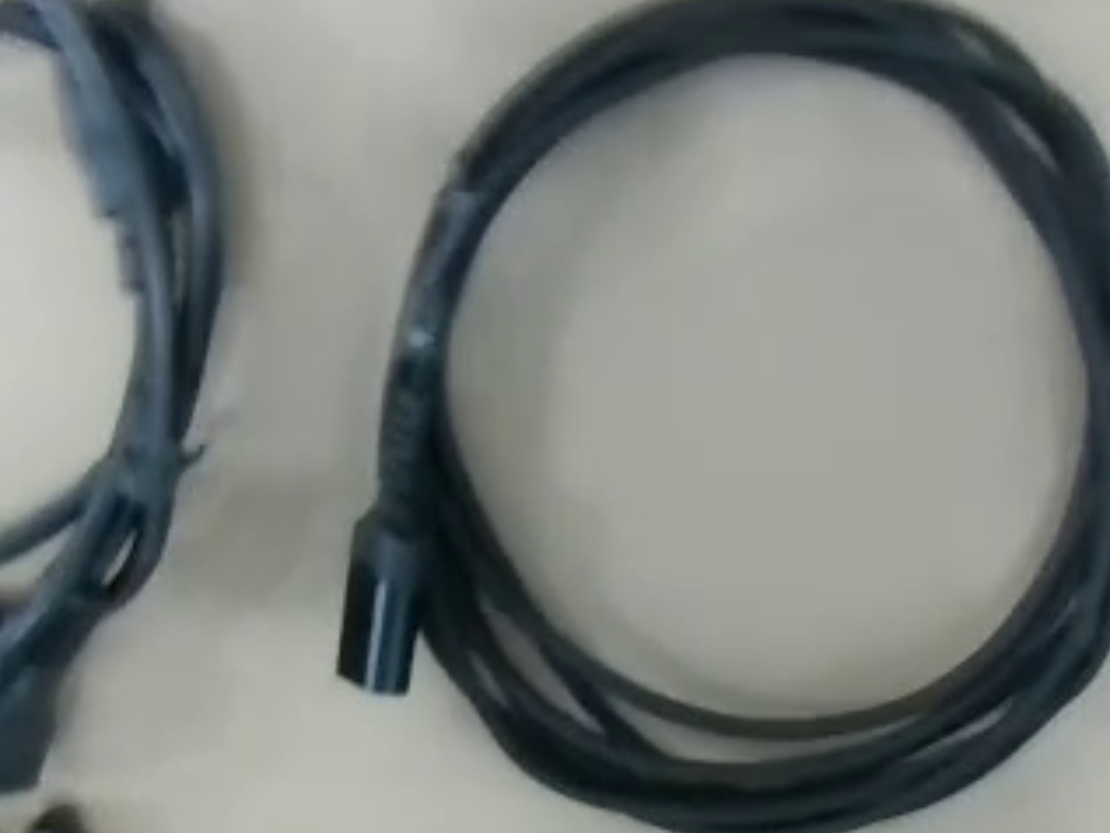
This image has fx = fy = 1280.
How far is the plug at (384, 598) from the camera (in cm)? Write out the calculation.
True size ≈ 3.1 cm
Edge pixels: (373, 690), (394, 523)
Apparent size = √((394 - 373)² + (690 - 523)²) = 168 px
Depth = focal length × true size / apparent size = 1280 × 3.1 / 168 = 23.6 cm
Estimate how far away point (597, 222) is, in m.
0.239
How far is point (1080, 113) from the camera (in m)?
0.220
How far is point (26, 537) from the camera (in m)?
0.239
